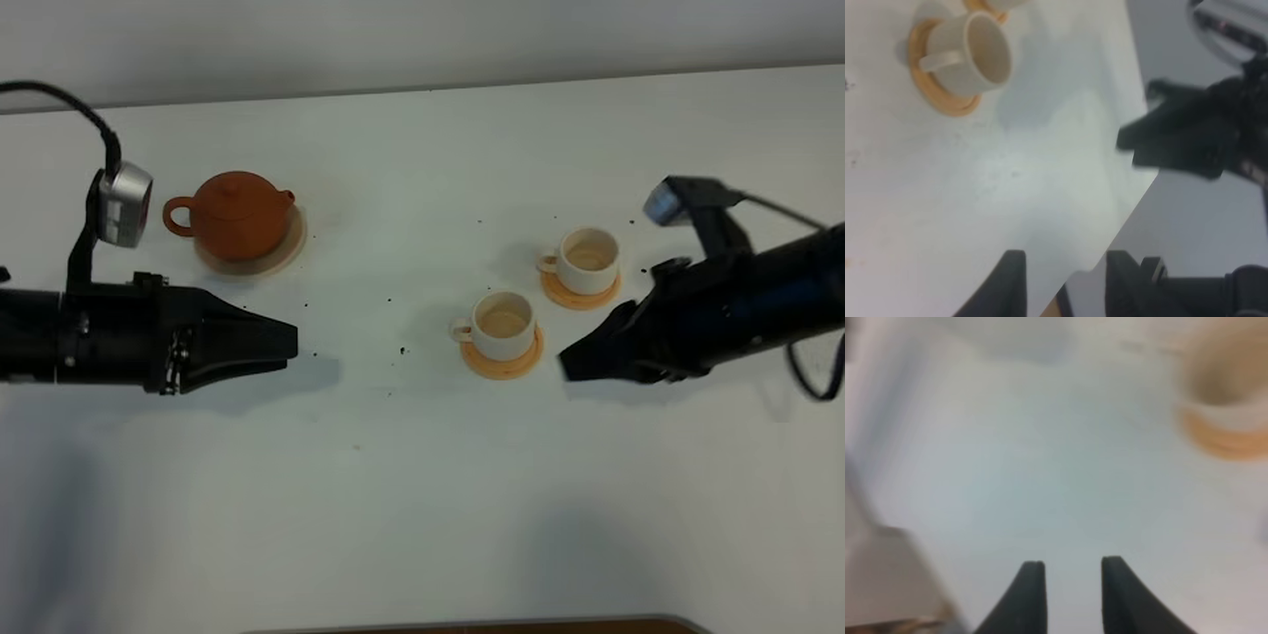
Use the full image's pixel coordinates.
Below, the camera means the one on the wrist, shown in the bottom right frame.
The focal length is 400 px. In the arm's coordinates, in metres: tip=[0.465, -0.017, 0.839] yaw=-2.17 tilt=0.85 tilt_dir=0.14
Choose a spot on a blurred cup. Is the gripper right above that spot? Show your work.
Blurred cup: at (1231, 395)
Going straight down, the gripper lands at: (1212, 568)
Error right in the picture ≈ 0.018 m
Error up in the picture ≈ 0.101 m
Picture right, in the arm's axes = (cos(yaw), sin(yaw)) = (cos(-2.17), sin(-2.17)) = (-0.564, -0.826)
Picture up, in the arm's axes = (-sin(yaw), cos(yaw)) = (0.826, -0.564)
Move = error right · picture right + error up · picture up = 0.018 · (-0.564, -0.826) + 0.101 · (0.826, -0.564) = (0.073, -0.072) m
New position = tip + move = (0.465, -0.017) + (0.073, -0.072) = (0.538, -0.089) m
Length of the move = √(0.073² + (-0.072)²) = 0.103 m
Lined up (within 0.02 m)? 0.103 ≥ 0.02, so no
